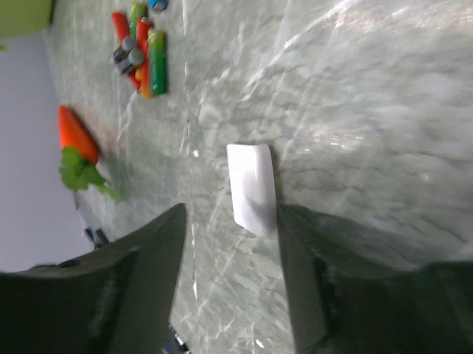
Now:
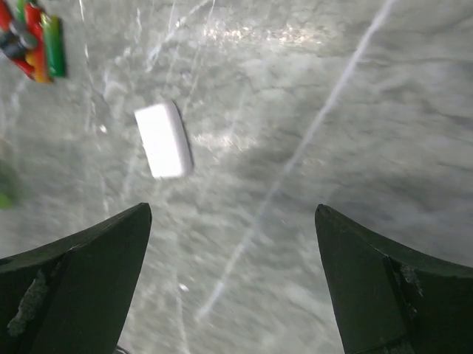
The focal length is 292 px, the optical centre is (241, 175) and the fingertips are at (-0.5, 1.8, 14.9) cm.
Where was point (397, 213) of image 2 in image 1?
out of view
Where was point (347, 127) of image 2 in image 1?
out of view
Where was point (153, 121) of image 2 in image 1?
[243, 162]
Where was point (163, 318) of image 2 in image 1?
out of view
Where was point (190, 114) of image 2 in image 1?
[290, 162]
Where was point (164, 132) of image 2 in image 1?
[254, 178]
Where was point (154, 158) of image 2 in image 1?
[237, 202]
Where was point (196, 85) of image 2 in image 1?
[302, 128]
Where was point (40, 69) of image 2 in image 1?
[145, 84]
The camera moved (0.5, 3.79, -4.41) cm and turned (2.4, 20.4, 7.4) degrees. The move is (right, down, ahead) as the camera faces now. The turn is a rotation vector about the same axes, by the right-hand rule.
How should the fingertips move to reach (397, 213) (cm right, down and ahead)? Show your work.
Match in image 1: out of view, so can't triangulate
Depth by eye ≈ 14.2 cm
Right of the camera = (x - centre x) * depth / focal length = (397 - 241) * 14.2 / 292 = 7.6 cm
Down from the camera = (y - centre y) * depth / focal length = (213 - 175) * 14.2 / 292 = 1.8 cm
From the fingertips = (right, down, depth) - fingertips = (7.6, 1.8, 14.2) - (-0.5, 1.8, 14.9) = (8.1, 0.0, -0.7) cm
Between the fingers? no
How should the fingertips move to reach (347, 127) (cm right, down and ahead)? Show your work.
Match in image 1: out of view, so can't triangulate
Depth by eye ≈ 14.1 cm
Right of the camera = (x - centre x) * depth / focal length = (347 - 241) * 14.1 / 292 = 5.1 cm
Down from the camera = (y - centre y) * depth / focal length = (127 - 175) * 14.1 / 292 = -2.3 cm
From the fingertips = (right, down, depth) - fingertips = (5.1, -2.3, 14.1) - (-0.5, 1.8, 14.9) = (5.6, -4.1, -0.8) cm
Between the fingers? no
